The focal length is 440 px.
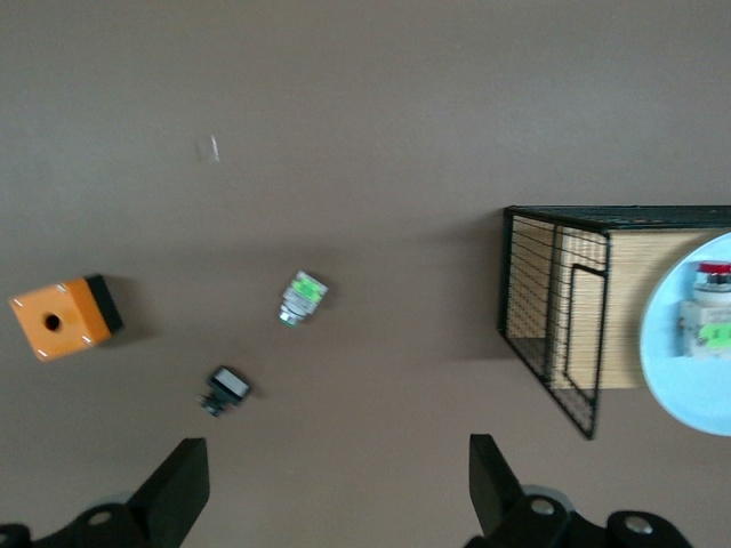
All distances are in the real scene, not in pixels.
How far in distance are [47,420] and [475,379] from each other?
58.6 cm

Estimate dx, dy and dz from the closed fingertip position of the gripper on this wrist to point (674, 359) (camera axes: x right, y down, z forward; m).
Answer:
(0.278, 0.008, 0.221)

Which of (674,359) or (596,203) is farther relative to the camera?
(596,203)

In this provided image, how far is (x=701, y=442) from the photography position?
22.98 inches

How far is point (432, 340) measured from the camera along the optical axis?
22.23 inches

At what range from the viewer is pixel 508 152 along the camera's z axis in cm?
51.4

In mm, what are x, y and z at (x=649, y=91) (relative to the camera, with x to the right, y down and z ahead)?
(317, -211, 495)

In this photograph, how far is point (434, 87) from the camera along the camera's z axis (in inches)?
19.71

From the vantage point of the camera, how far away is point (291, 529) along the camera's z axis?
0.630m

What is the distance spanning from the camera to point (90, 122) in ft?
1.701

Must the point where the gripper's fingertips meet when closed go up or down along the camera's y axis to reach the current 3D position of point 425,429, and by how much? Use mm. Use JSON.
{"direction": "down", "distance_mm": 140}

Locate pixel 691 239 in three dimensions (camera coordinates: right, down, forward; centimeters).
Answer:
(27.0, -3.3, 36.7)

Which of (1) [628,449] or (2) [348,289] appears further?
(1) [628,449]

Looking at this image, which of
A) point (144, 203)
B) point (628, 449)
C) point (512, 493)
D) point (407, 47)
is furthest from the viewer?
point (628, 449)

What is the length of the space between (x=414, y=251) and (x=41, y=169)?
463mm

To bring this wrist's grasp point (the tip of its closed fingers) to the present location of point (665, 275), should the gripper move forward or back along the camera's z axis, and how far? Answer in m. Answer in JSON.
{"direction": "forward", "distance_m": 0.197}

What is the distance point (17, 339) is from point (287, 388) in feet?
1.190

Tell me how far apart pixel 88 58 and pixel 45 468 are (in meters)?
0.551

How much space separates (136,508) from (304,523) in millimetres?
592

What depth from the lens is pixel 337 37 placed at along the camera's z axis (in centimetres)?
49.2

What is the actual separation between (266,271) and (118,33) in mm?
315

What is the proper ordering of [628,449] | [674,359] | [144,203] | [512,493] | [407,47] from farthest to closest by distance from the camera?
[628,449]
[144,203]
[407,47]
[674,359]
[512,493]

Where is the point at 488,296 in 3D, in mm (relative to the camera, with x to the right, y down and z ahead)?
(148, 22, 551)

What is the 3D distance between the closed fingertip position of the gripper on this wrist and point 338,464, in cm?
48.2

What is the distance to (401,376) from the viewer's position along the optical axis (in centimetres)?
57.6

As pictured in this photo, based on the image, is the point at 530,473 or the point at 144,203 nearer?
the point at 144,203

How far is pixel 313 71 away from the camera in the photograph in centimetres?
50.0
